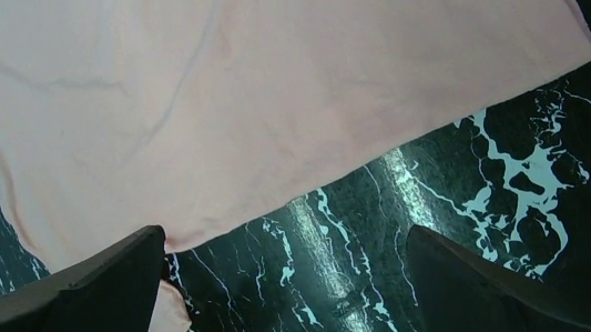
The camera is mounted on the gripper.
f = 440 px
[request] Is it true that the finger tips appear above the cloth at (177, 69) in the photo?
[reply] no
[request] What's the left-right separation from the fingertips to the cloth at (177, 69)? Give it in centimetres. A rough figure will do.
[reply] left: 9 cm
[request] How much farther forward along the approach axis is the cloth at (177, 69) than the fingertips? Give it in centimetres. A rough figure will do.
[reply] 22 cm
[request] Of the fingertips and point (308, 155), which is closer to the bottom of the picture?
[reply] the fingertips
